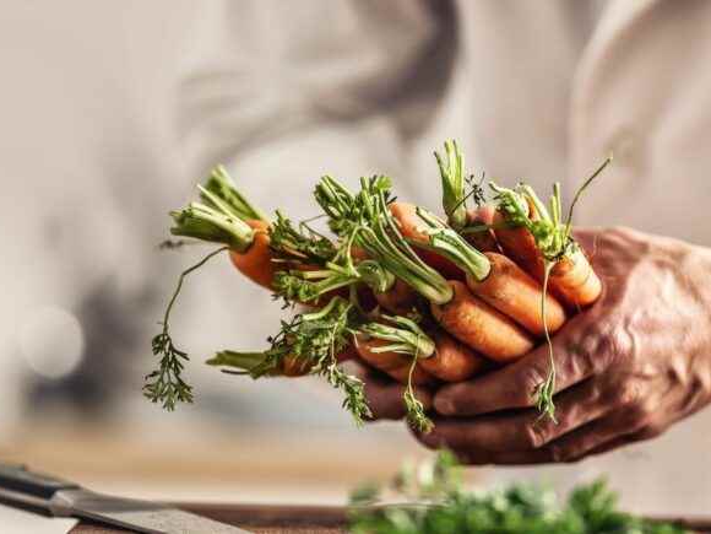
[request] How far is the bunch of carrots at x=394, y=281 located from the surface at x=628, y=19?
[reply] 33.1 cm
[request] What's the camera's distance to the bunch of carrots at x=394, y=281?
[reply] 92.3 cm
[request] So how far is the orange carrot root at x=563, y=273 from the surface at x=595, y=210?
[reply] 33.3 cm
[request] How much farther away does the surface at x=628, y=19 sit than the surface at x=492, y=448?
[reply] 19.9 cm
[request] camera to the orange carrot root at x=563, y=273 distance pls
[reply] 92.5 cm
